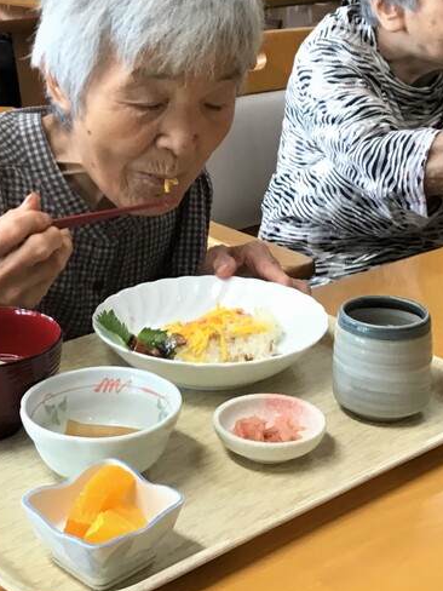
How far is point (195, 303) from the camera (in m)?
1.135
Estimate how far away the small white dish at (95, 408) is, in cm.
90.3
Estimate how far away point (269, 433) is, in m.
0.896
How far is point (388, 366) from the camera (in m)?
0.912
